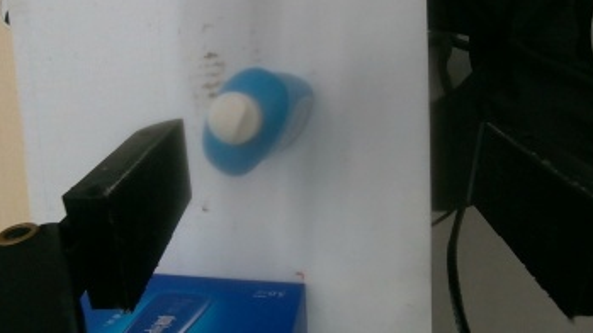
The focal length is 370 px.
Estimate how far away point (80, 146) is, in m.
0.463
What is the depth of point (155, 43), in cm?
43.5
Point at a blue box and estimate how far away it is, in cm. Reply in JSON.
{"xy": [187, 303], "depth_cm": 38.8}
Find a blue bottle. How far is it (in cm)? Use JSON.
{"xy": [260, 107], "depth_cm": 23.5}
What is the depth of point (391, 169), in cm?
40.4
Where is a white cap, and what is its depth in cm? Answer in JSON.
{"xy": [235, 114], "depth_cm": 22.2}
